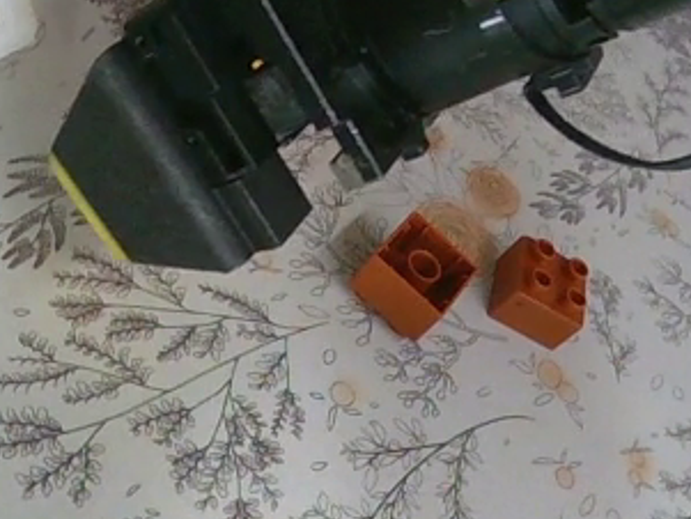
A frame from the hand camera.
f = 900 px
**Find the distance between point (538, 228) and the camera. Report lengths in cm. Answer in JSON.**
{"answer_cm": 38.9}

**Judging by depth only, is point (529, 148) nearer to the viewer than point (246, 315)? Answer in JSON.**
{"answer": false}

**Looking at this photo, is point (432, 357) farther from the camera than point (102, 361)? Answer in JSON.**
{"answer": true}

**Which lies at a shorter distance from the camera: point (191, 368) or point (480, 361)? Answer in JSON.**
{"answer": "point (191, 368)"}

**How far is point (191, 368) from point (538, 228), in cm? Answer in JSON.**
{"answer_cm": 18.2}

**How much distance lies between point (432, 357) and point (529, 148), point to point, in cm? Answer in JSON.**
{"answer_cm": 14.4}

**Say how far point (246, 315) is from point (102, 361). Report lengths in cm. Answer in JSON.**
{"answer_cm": 5.2}

